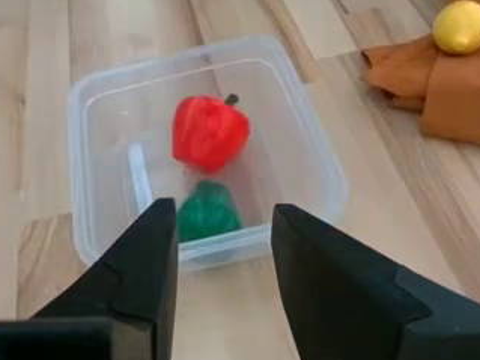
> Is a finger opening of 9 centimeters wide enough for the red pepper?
yes
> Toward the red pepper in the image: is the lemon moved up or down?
down
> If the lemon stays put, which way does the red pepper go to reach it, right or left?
right
